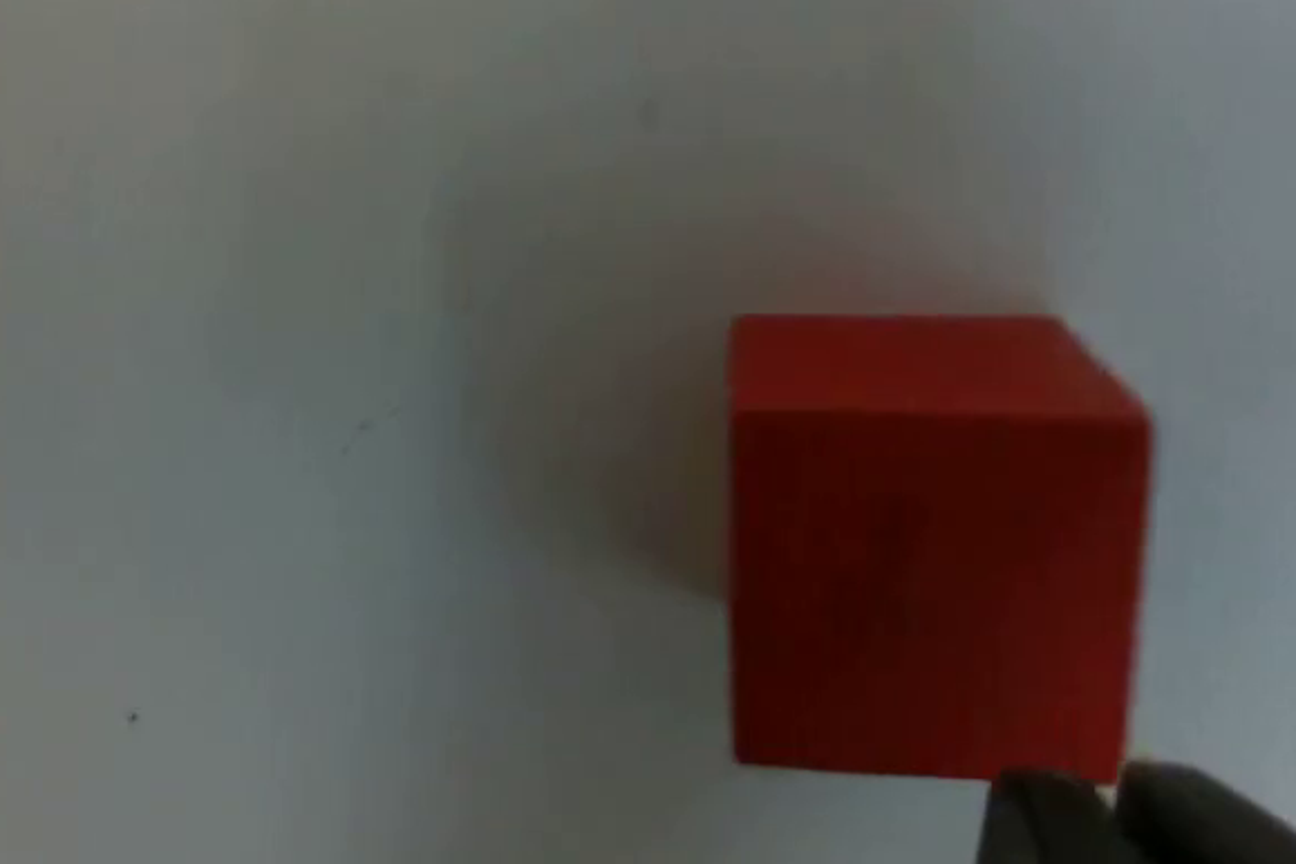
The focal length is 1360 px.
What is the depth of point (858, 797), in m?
0.238
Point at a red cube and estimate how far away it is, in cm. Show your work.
Location: (941, 473)
Edges: (731, 546), (1142, 550)
Size in pixels = √((1142 − 731)² + (550 − 546)²) = 411 px
Real size ≈ 5.0 cm
Depth = focal length × real size ÷ size in pixels = 1360 × 5.0 ÷ 411 = 16.5 cm
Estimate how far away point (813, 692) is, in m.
0.179
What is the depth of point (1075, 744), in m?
0.174
